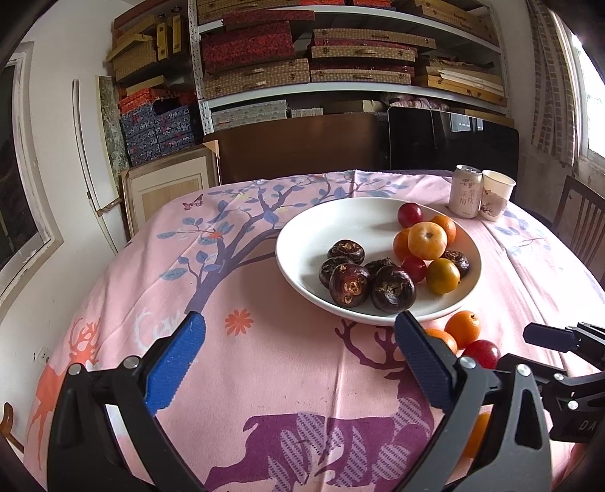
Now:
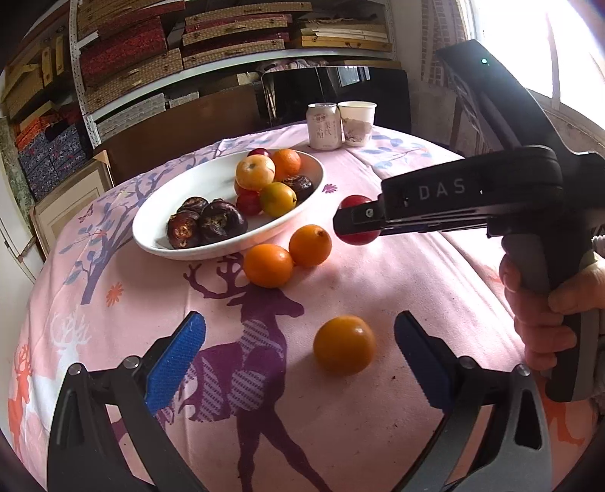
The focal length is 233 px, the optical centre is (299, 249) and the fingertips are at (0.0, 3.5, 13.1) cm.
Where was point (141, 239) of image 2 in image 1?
[288, 272]
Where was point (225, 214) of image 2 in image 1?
[402, 284]
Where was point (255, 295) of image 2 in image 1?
[412, 373]
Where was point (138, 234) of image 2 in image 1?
[284, 265]
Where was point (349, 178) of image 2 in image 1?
[489, 260]
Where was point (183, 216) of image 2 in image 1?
[353, 270]
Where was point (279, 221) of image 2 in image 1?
[453, 308]
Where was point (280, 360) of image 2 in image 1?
[425, 439]
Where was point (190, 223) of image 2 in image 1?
[361, 281]
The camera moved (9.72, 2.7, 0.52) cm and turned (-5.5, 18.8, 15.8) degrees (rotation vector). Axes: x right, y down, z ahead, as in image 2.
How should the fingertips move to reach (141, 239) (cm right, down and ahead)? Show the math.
Match in image 1: (288, 272)
Lens distortion: too large to triangulate
Depth by eye ≈ 21.2 cm
Right of the camera ≈ -17.2 cm
Down from the camera ≈ -1.1 cm
Offset = (right, down, depth) − fingertips = (-17.2, -1.1, 21.2) − (0.0, 3.5, 13.1) = (-17.2, -4.6, 8.1) cm
Between the fingers? no
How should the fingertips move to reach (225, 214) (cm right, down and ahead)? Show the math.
Match in image 1: (402, 284)
Lens distortion: too large to triangulate
Depth by eye ≈ 21.1 cm
Right of the camera ≈ -7.0 cm
Down from the camera ≈ -3.3 cm
Offset = (right, down, depth) − fingertips = (-7.0, -3.3, 21.1) − (0.0, 3.5, 13.1) = (-7.0, -6.8, 8.0) cm
Between the fingers? no
